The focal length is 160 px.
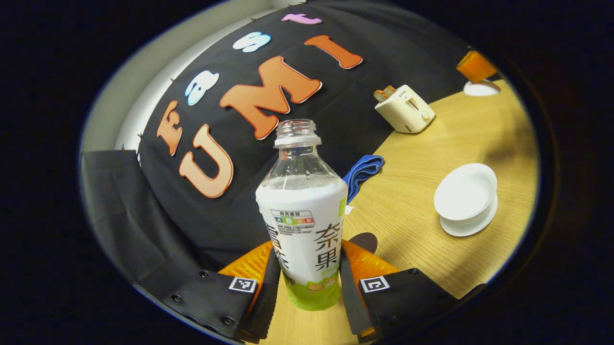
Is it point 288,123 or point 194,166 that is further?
point 194,166

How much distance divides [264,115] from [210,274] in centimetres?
55.6

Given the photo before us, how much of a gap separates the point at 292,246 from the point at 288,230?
0.01 metres

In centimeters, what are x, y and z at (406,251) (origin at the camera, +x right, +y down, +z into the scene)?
(13.9, 12.1, 15.5)

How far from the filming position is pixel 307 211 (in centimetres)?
7.8

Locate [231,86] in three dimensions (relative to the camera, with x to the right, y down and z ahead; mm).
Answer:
(-314, -428, 486)

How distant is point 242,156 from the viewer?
54.1 cm

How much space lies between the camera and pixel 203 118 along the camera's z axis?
1.704ft

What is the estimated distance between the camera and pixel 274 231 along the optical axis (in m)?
0.09

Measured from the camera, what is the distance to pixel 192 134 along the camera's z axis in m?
0.54

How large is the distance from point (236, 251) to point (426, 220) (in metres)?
0.78

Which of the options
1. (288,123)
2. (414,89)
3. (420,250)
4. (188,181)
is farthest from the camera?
(188,181)

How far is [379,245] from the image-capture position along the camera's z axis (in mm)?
211

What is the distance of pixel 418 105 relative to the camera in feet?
1.11

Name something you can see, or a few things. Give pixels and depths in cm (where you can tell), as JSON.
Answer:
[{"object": "dark round coaster", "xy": [364, 241], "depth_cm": 24.5}, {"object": "white teacup", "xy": [464, 191]}, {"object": "toaster", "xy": [405, 110], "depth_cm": 36.1}, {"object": "cloth", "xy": [364, 170], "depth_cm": 46.2}, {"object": "uncapped water bottle", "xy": [303, 211]}]

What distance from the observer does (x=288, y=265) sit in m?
0.09

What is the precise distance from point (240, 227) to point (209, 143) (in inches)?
17.16

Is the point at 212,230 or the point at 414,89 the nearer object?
the point at 414,89
